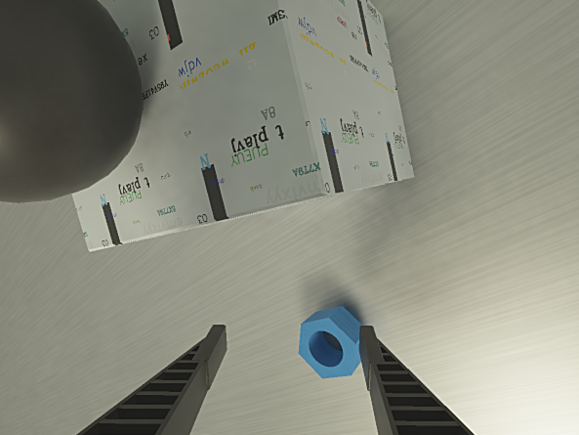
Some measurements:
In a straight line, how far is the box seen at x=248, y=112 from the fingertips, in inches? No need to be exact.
It's 4 in.
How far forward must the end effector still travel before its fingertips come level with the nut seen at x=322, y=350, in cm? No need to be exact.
About 3 cm, forward only.
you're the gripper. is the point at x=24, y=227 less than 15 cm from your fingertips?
No.
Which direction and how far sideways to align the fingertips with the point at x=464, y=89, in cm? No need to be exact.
Just about 7 cm to the right.
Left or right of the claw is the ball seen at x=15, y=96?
Left.
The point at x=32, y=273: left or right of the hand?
Easy: left.
